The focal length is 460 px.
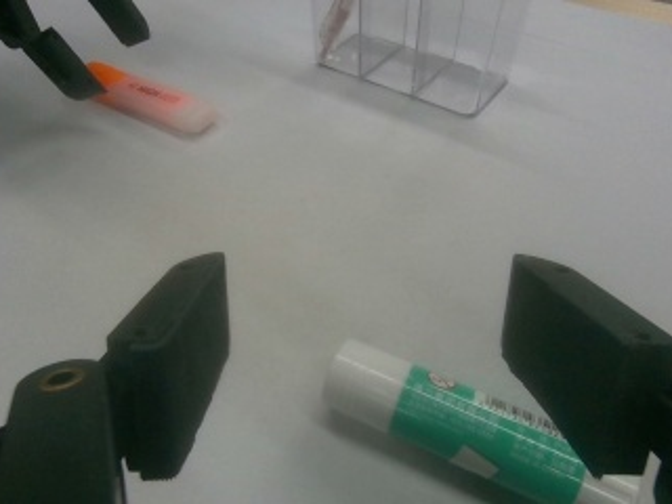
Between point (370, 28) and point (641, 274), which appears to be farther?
point (370, 28)

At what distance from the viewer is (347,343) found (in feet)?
0.535

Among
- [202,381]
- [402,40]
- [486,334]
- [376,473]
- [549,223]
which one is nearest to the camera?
[202,381]

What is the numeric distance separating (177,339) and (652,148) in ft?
0.964

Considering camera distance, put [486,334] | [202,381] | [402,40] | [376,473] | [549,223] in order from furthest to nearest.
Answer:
[402,40] > [549,223] > [486,334] > [376,473] > [202,381]

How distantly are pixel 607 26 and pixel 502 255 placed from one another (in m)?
0.266

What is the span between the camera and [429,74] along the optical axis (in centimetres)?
28.3

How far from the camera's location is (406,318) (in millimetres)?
196

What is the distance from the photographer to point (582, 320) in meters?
0.077

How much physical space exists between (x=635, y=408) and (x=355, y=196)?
0.186m

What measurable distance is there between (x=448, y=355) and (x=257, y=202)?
126mm

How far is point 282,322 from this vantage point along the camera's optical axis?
0.645 feet

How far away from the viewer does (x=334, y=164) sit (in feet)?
0.860

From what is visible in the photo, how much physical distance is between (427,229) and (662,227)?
11.4cm

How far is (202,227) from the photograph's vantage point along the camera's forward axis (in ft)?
0.766

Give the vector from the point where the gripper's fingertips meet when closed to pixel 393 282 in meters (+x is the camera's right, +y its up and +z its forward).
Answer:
(0.020, -0.007, 0.096)

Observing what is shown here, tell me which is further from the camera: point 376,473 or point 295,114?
point 295,114

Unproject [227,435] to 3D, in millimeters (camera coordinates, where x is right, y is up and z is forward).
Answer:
(-40, -67, 166)

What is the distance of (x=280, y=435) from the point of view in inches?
6.52

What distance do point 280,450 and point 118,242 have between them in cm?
13.5

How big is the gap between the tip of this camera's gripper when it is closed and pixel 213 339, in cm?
4.2

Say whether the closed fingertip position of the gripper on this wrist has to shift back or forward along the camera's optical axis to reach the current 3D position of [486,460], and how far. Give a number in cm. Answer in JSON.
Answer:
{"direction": "forward", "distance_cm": 2.6}

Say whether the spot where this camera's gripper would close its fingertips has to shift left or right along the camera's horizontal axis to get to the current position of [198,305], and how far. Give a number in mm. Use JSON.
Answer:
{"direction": "left", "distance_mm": 29}

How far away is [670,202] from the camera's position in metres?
0.236

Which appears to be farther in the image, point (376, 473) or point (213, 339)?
point (376, 473)

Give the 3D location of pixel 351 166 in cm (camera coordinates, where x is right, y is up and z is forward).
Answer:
(0.9, 4.9, 26.1)

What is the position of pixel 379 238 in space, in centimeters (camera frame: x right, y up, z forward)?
(2.1, 0.7, 22.6)
